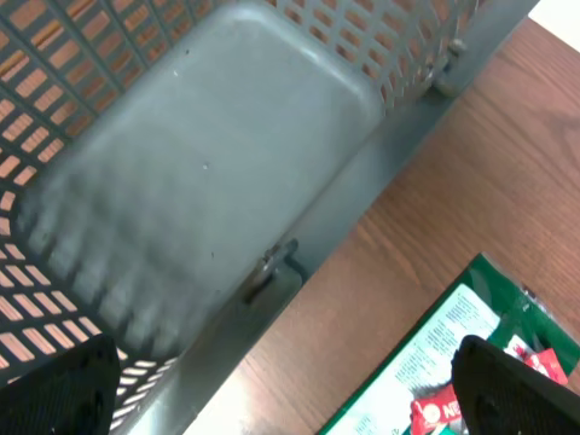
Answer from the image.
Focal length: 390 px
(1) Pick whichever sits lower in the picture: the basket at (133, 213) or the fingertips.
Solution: the fingertips
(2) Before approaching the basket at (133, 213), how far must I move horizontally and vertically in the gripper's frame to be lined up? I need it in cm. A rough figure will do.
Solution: 15 left and 10 down
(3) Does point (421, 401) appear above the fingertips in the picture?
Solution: no
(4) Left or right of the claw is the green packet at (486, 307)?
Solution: right
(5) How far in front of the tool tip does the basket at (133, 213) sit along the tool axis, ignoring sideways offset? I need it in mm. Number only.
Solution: 294
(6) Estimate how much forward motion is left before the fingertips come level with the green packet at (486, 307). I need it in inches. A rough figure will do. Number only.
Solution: 10
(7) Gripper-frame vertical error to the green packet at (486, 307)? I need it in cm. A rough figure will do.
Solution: 19 down
